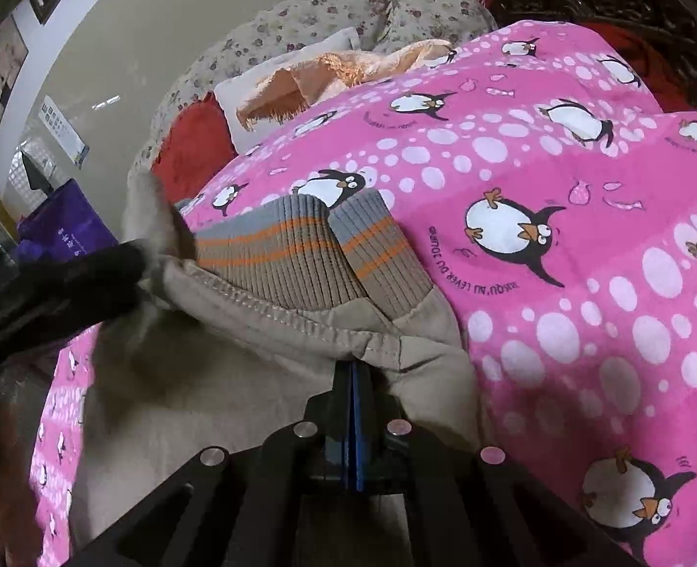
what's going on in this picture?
a black gripper is up against a beige garment, with bright printed bedding and some cushions behind it.
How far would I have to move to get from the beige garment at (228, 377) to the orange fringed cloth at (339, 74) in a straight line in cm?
roughly 56.3 cm
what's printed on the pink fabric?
it has cartoon penguins and white spots on it.
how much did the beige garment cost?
can't tell the price from a photo.
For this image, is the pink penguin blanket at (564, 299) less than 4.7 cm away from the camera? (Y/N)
N
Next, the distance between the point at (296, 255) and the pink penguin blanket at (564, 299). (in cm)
roughly 11.8 cm
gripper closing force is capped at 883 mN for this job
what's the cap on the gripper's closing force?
it's capped at 883 mN.
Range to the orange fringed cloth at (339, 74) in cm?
roughly 47.4 cm
